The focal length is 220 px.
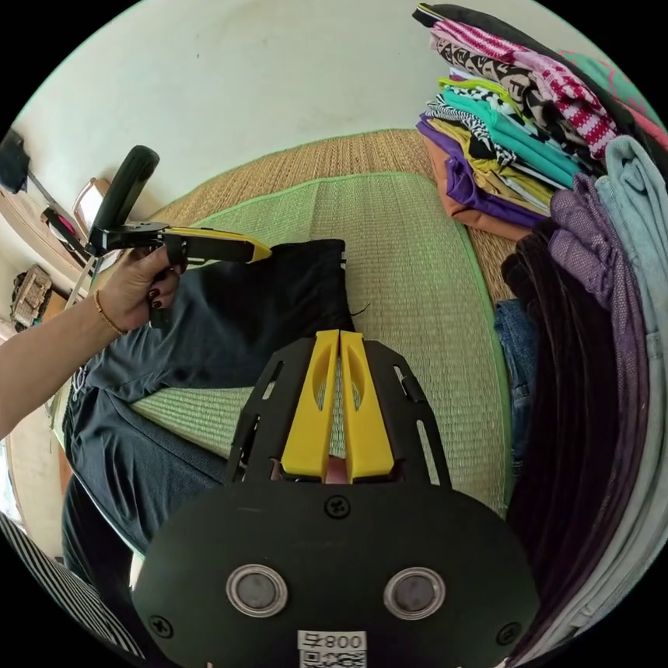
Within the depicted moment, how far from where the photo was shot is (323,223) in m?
0.34

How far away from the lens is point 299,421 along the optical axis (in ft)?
0.23

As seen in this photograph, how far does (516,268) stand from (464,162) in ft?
0.61

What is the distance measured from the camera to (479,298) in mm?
226

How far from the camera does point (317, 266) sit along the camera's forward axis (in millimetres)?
278

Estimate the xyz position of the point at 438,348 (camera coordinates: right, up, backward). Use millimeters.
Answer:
(112, -15, -217)

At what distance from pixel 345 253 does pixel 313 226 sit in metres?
0.09

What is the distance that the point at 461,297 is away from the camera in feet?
0.76

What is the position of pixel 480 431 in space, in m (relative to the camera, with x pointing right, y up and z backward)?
(0.144, -0.095, -0.172)

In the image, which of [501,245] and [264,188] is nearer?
[501,245]

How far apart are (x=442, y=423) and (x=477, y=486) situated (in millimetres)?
77

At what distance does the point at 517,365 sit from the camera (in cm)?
15.5

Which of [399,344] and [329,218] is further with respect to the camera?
[329,218]

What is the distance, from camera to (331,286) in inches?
10.23

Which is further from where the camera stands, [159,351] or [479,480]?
[159,351]

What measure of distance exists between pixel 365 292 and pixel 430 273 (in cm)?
8.8

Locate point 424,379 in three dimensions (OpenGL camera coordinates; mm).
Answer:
(93, -46, -208)

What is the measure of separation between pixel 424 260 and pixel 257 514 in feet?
0.97

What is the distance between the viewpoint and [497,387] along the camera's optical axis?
0.603 feet

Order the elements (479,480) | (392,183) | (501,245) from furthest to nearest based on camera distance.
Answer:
(392,183) > (501,245) > (479,480)

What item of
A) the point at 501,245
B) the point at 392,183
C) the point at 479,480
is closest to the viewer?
the point at 479,480

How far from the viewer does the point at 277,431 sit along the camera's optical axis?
2.65 inches

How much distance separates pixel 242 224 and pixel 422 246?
35.5cm
